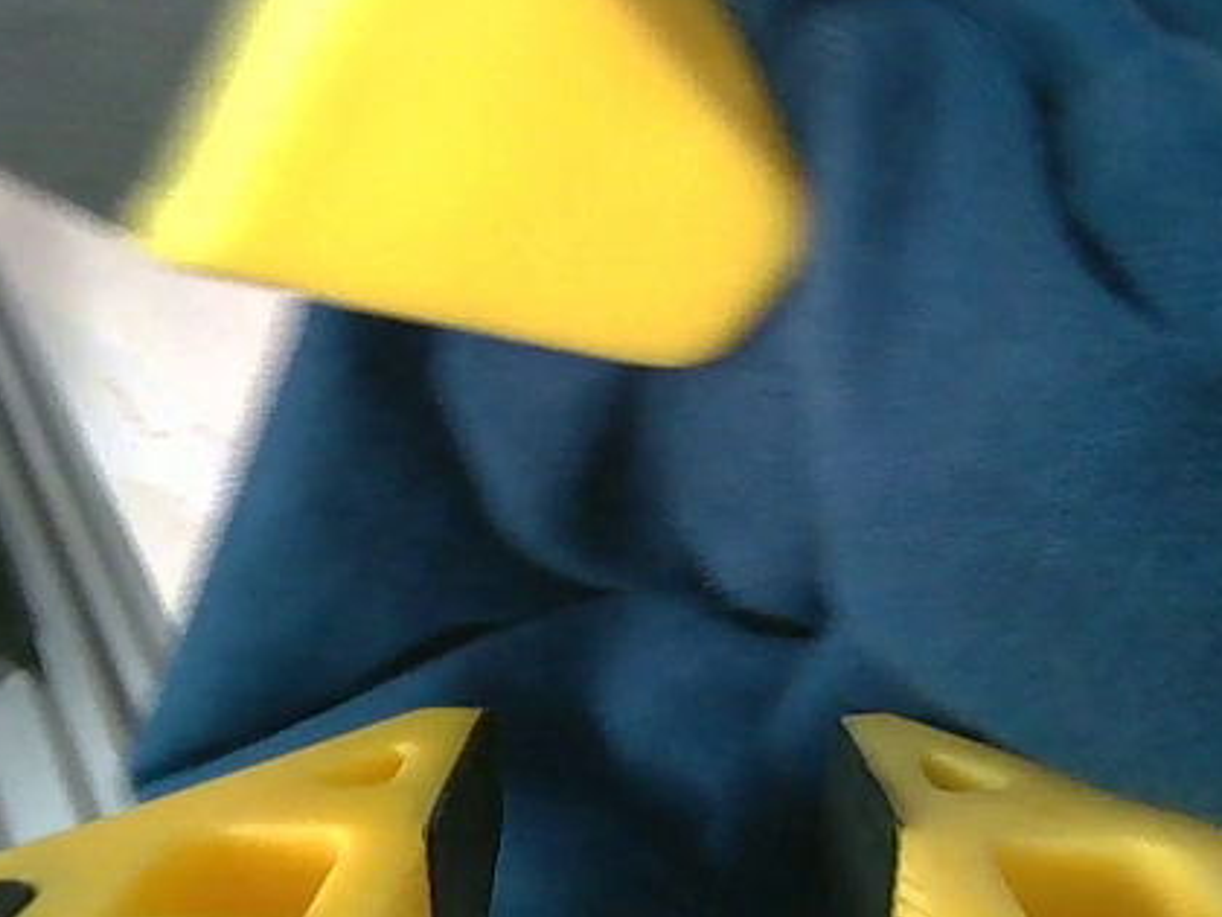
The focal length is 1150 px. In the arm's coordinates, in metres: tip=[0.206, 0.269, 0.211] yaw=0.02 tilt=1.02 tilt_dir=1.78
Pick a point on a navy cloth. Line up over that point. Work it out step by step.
Navy cloth: pixel (1080, 473)
Spot straight below the gripper: (713, 800)
Error right in the picture ≈ 0.034 m
Error up in the picture ≈ 0.008 m
Picture right, in the arm's axes = (cos(yaw), sin(yaw)) = (cos(0.02), sin(0.02)) = (1.000, 0.020)
Picture up, in the arm's axes = (-sin(yaw), cos(yaw)) = (-0.020, 1.000)
Move = error right * picture right + error up * picture up = 0.034 * (1.000, 0.020) + 0.008 * (-0.020, 1.000) = (0.034, 0.009) m
New position = tip + move = (0.206, 0.269) + (0.034, 0.009) = (0.240, 0.278) m
Length of the move = sqrt(0.034^2 + 0.009^2) = 0.035 m
Lined up before the move (within 0.02 m)? 0.035 >= 0.02, so no
